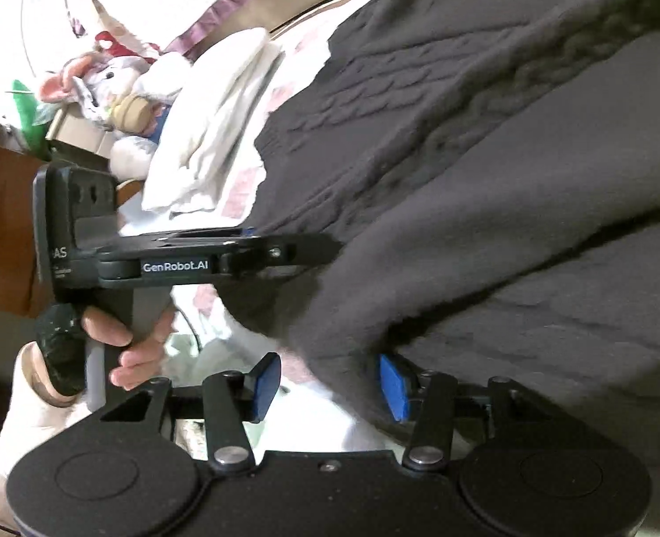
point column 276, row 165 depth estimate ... 0.313 meters
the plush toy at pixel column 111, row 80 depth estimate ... 0.583 meters
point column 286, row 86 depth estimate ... 0.374 meters
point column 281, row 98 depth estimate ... 0.373 meters
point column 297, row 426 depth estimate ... 0.199 meters
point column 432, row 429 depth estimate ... 0.064 meters
